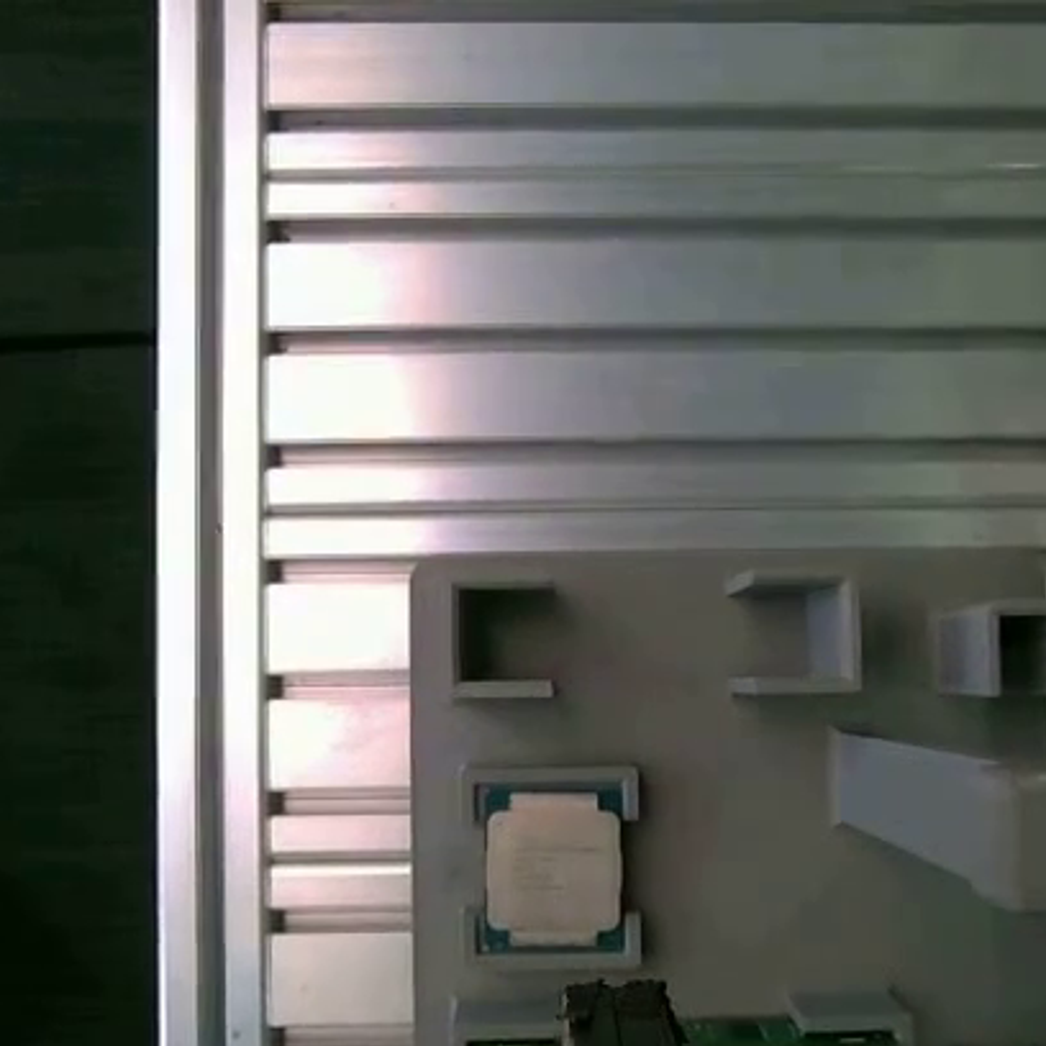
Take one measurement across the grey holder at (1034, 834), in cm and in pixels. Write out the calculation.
Physical span: about 2.8 cm
Edges: (972, 886), (989, 762)
Span in the image = sqrt((989 - 972)^2 + (886 - 762)^2) = 125 px
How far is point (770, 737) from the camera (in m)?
0.345
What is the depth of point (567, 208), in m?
0.358
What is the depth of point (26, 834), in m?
1.176
